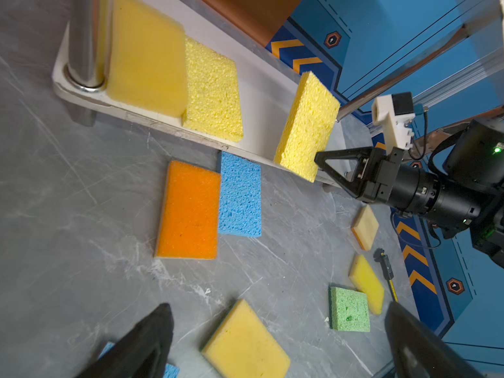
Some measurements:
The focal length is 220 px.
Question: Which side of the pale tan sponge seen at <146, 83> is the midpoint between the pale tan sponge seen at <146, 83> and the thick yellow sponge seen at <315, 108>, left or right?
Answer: right

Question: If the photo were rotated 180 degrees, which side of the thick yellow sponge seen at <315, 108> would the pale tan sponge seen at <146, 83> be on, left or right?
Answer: right

